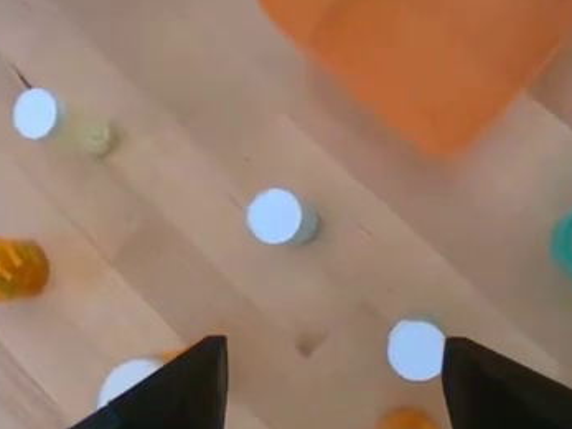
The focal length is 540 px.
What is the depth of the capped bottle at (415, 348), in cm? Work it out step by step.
Actual size ≈ 2.7 cm
Edges: (415, 319), (415, 380)
Apparent size = 380 − 319 = 61 px
Depth = focal length × actual size / apparent size = 540 × 2.7 / 61 = 23.9 cm
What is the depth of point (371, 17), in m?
0.30
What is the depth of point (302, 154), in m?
0.31
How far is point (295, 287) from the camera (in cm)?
31.3
